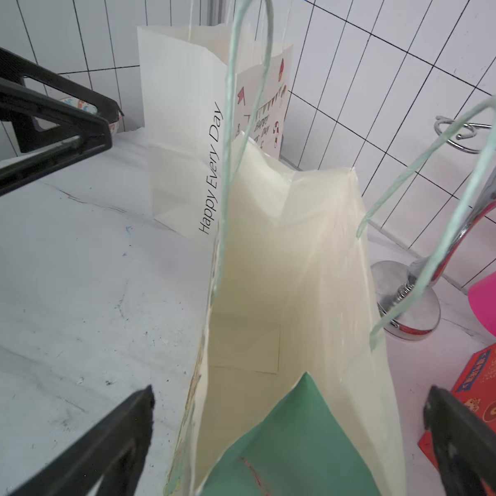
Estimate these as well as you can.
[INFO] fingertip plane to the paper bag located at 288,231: 191 mm
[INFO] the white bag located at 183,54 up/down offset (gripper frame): up 129 mm
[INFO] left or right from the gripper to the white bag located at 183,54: left
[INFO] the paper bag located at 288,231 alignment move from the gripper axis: left 3 mm / down 22 mm
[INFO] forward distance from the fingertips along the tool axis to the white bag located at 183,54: 295 mm
